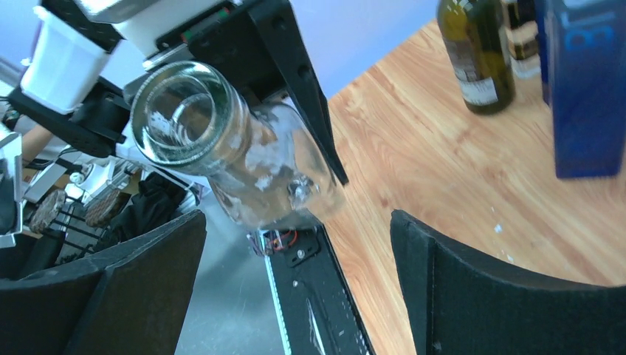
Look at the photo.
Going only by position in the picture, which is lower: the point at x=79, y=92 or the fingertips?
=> In the picture, the fingertips appear lower than the point at x=79, y=92.
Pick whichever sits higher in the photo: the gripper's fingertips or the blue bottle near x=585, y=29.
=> The blue bottle near x=585, y=29 is higher in the photo.
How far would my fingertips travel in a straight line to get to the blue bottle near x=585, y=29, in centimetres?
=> Close to 27.0 centimetres.
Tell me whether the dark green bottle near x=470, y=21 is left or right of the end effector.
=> The answer is right.
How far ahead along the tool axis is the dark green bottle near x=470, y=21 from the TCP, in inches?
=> About 12.4 inches.
